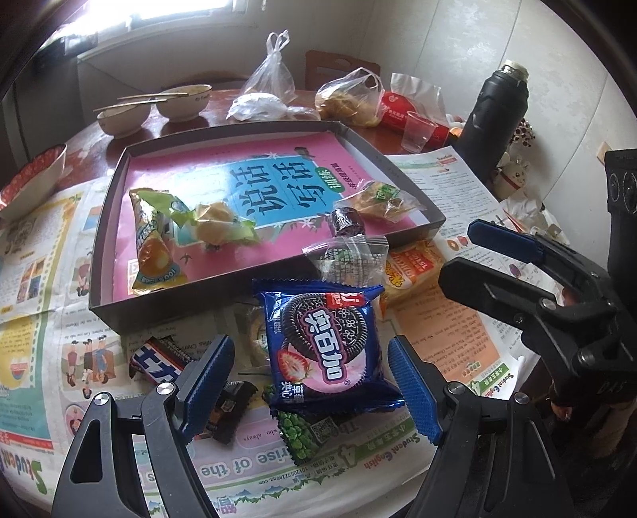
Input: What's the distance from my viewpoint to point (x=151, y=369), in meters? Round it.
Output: Estimated at 0.11 m.
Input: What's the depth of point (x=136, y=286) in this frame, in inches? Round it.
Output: 5 in from the camera.
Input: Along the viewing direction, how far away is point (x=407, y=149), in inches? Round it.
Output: Looks like 17 in.
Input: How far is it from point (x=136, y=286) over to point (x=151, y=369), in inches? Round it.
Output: Looks like 2 in.
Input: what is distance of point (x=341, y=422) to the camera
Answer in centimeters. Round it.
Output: Estimated at 11 cm.
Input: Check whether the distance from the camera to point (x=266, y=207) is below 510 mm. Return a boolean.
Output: true
